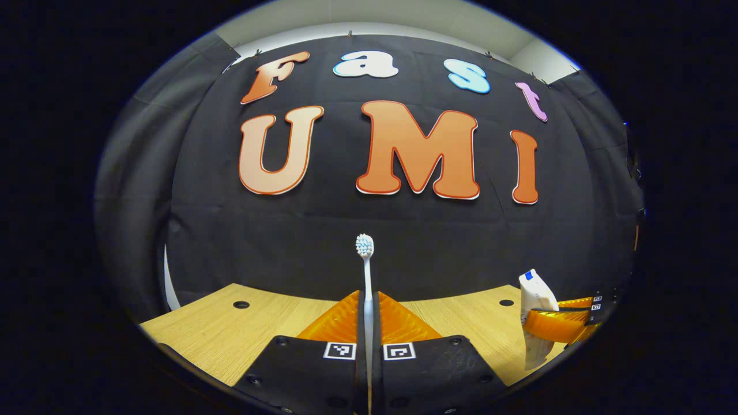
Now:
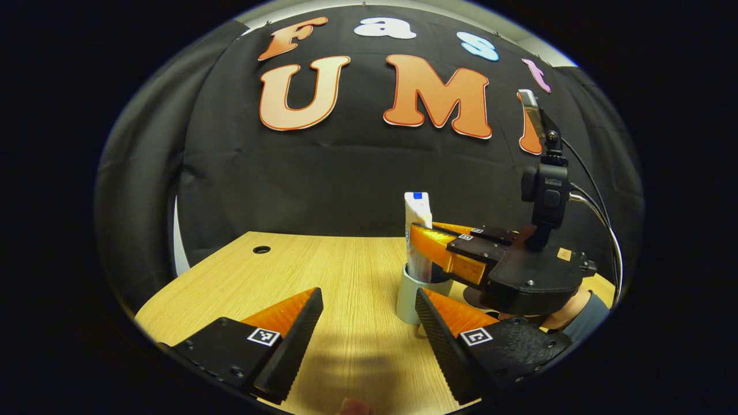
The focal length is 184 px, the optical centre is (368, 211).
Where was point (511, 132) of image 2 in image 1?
[502, 183]
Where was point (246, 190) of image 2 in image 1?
[228, 247]
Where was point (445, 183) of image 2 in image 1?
[426, 251]
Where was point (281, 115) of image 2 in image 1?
[257, 177]
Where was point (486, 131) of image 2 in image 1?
[473, 189]
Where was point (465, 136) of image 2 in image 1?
[448, 200]
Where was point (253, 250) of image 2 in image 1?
[234, 304]
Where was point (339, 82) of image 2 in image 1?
[312, 141]
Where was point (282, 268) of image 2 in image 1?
[257, 325]
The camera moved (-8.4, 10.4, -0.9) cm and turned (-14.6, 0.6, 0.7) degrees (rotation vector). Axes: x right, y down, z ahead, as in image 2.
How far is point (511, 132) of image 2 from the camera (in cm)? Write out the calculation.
Same point in image 1: (502, 183)
Lens distortion: too large to triangulate
Depth by eye ≈ 49.1 cm
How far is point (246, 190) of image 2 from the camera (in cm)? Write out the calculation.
Same point in image 1: (228, 247)
Lens distortion: too large to triangulate
Depth by eye ≈ 55.2 cm
